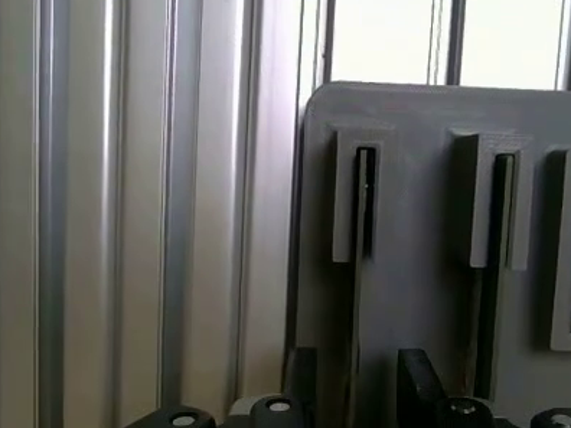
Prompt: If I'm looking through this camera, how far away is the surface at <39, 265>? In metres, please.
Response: 0.183 m.

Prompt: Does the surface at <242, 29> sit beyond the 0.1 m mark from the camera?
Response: Yep.

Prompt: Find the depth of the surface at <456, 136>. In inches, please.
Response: 6.6 in.

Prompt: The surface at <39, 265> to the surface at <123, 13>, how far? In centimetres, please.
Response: 8.3 cm.

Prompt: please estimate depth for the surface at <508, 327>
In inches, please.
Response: 6.7 in.

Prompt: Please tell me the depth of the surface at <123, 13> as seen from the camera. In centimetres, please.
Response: 17.6 cm.

